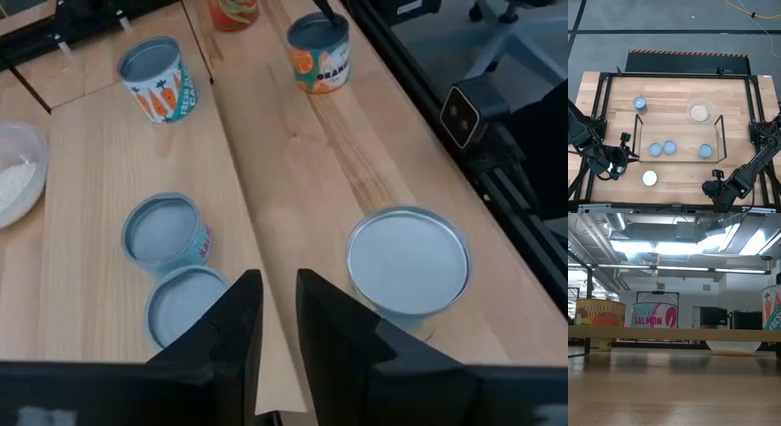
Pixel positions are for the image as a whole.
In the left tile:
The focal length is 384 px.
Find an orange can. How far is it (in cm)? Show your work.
Location: (319, 50)
Edge pixels: (291, 54), (348, 51)
Span in pixels = √((348 − 291)² + (54 − 51)²) = 57 px
Real span ≈ 6.1 cm
Depth = focal length × real span ÷ span in pixels = 384 × 6.1 ÷ 57 = 41.1 cm
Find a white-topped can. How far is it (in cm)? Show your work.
Location: (407, 260)
Edge pixels: (362, 219), (454, 301)
Span in pixels = √((454 − 362)² + (301 − 219)²) = 123 px
Real span ≈ 6.7 cm
Depth = focal length × real span ÷ span in pixels = 384 × 6.7 ÷ 123 = 20.9 cm
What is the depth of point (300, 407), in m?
0.235
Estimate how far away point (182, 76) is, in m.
0.374
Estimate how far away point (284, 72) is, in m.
0.464
